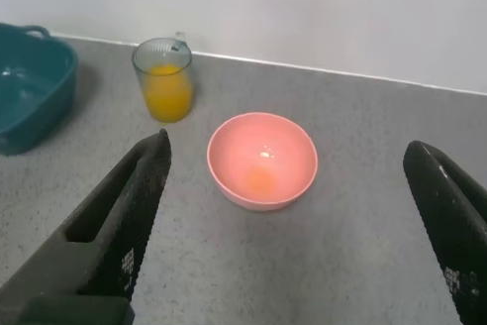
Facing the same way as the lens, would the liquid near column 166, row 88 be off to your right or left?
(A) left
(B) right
A

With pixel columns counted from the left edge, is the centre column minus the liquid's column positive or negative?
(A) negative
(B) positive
B

